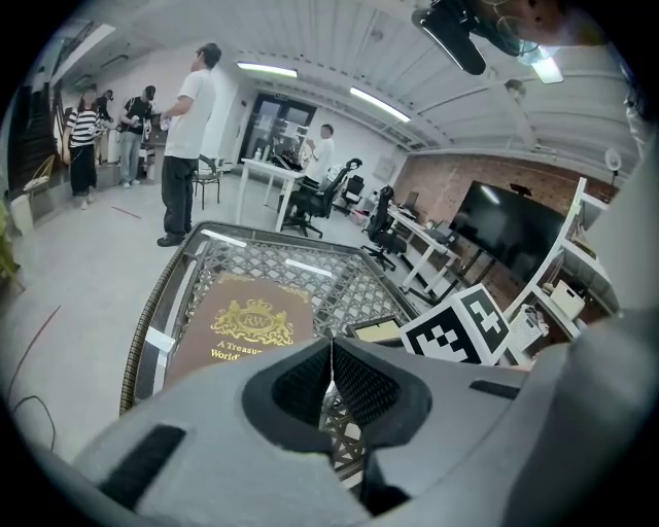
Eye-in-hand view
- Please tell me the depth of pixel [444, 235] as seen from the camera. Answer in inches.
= 76.6
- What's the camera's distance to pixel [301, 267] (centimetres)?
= 41.5
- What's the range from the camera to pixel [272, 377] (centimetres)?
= 6.4
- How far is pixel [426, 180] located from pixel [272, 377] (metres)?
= 4.230
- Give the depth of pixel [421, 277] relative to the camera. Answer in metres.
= 2.528
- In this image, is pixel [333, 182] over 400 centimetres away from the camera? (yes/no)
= No
